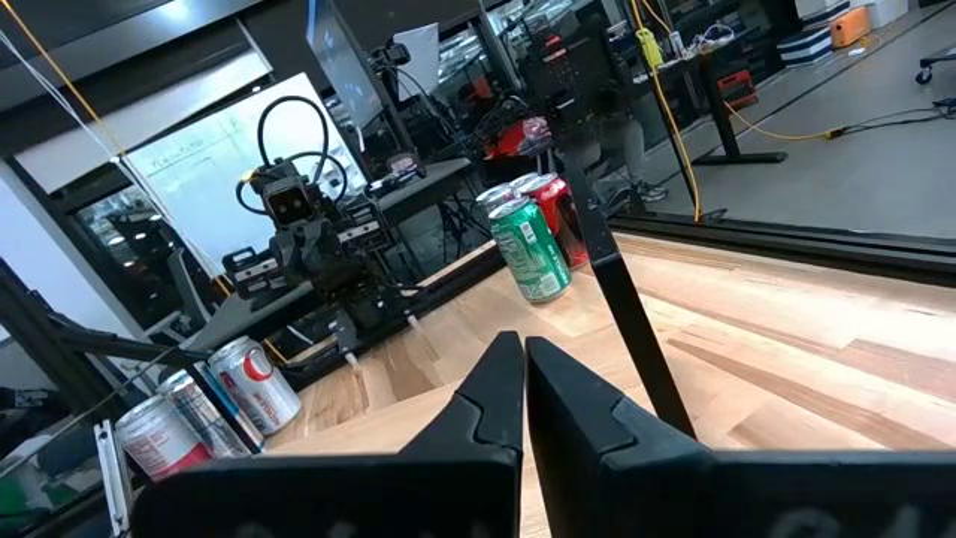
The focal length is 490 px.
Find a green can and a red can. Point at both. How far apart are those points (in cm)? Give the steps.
Green can: pixel (519, 226), depth ≈ 56.6 cm
Red can: pixel (545, 189), depth ≈ 61.4 cm
Gap across the image ≈ 6.4 cm
Depth gap = 61.4 - 56.6 = 4.8 cm
Distance = √(gap across the image² + depth gap²) = √(6.4² + 4.8²) = 8.0 cm
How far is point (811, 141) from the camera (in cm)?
302.3
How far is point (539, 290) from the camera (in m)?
0.593
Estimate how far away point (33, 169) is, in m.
3.065
